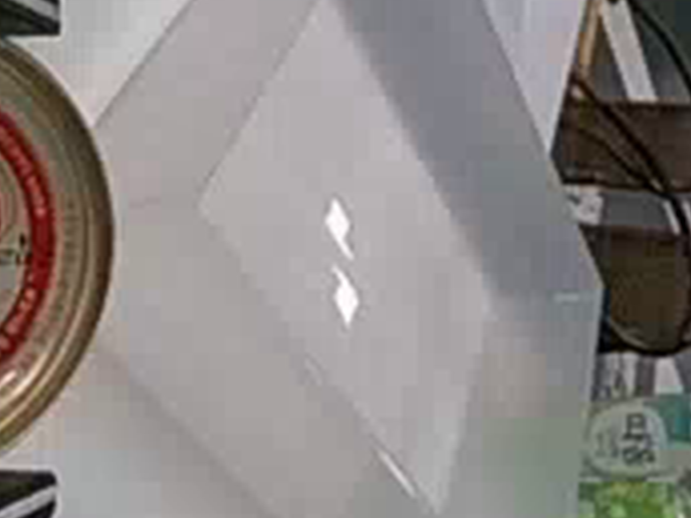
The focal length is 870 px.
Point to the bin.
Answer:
(247, 379)

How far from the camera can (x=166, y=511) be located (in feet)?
1.054

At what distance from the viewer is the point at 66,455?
291 mm

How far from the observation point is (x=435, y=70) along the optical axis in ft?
1.567

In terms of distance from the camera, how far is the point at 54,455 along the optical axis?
28.8cm

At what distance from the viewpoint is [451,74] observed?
47.7 centimetres

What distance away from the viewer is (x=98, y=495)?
0.299m

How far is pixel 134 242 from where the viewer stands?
27.1 centimetres

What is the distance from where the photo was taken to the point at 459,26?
453 mm
